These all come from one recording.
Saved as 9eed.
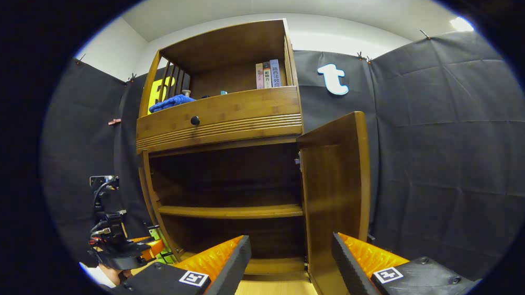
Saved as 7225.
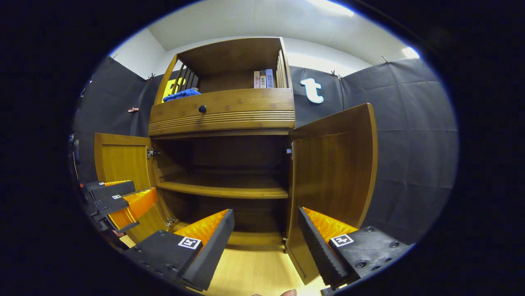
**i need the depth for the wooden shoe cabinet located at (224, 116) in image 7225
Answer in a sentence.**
Its depth is about 378 millimetres.

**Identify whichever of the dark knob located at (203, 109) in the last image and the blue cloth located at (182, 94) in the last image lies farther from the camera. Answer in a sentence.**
The blue cloth is farther.

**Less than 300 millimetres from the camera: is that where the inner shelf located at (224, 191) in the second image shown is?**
no

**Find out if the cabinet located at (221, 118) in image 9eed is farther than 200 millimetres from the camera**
yes

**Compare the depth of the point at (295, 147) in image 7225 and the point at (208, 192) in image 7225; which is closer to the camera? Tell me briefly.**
Should be the point at (295, 147) in image 7225.

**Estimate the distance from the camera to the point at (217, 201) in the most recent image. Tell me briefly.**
Roughly 779 millimetres from the viewpoint.

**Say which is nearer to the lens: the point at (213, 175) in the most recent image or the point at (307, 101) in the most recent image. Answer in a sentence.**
The point at (213, 175) in the most recent image is the nearer one.

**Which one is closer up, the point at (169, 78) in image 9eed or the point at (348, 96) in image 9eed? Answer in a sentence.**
Pretty sure it's the point at (169, 78) in image 9eed.

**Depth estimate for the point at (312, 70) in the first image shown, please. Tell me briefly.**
988 millimetres or so.

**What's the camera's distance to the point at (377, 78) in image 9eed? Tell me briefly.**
About 918 millimetres from the camera.

